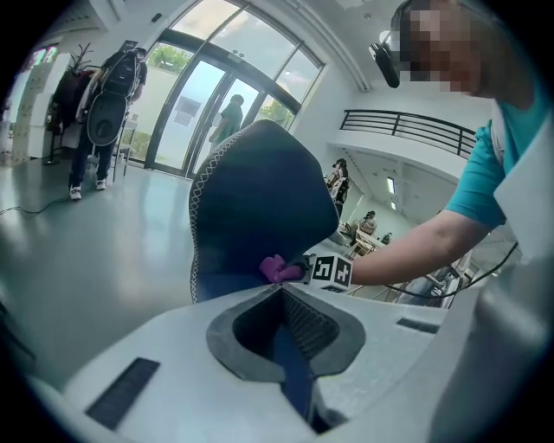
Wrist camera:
1. i need the depth for the surface at (160, 260)
[centimeters] A rough figure will do.
Estimated at 68 centimetres.
2. How far away does the surface at (312, 195) sit from the point where this was shot, in centimeters? A rough figure will do.
Around 38 centimetres.
3. Please report the distance between the lens and the surface at (386, 164). [centimeters] A rough figure will do.
Roughly 301 centimetres.
